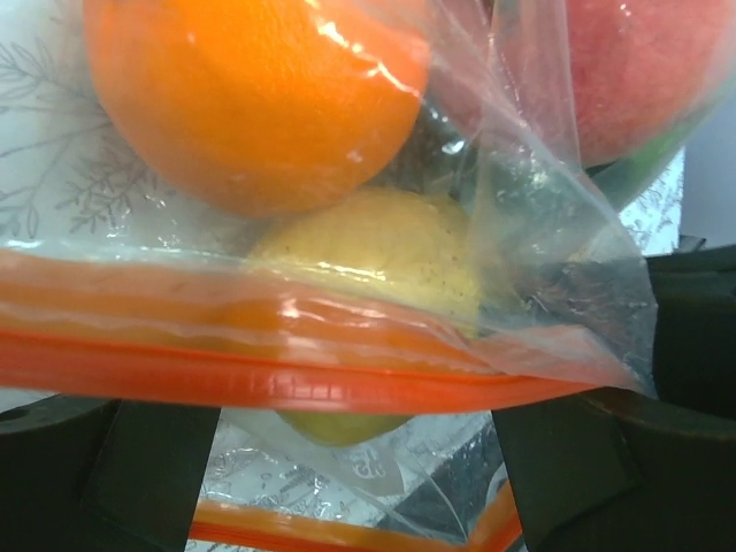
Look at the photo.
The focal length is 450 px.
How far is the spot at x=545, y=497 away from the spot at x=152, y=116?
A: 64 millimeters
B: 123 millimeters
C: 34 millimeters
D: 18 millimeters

B

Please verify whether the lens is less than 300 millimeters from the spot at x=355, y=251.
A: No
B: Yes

B

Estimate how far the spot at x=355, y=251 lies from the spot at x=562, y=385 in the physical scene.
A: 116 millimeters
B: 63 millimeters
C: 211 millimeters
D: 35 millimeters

B

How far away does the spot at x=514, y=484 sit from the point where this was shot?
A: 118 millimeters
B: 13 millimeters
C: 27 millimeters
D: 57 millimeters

A

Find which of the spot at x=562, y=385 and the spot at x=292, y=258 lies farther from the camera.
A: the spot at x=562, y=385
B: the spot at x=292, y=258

B

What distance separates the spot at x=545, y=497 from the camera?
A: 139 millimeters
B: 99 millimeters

B

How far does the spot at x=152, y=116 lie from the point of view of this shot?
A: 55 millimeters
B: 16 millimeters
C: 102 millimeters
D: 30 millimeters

C

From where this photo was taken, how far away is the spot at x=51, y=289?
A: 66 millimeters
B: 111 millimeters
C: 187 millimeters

B

